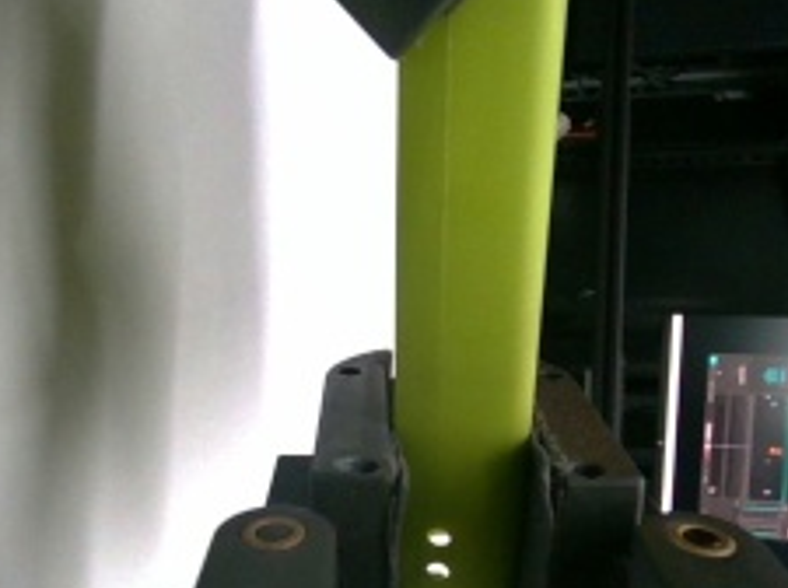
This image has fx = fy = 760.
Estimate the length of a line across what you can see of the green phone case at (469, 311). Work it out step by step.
Actual size ≈ 1.5 cm
Edge pixels: (395, 305), (538, 317)
Apparent size = sqrt((538 - 395)^2 + (317 - 305)^2) = 144 px
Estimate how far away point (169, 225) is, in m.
0.15
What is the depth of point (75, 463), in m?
0.12
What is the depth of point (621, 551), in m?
0.07
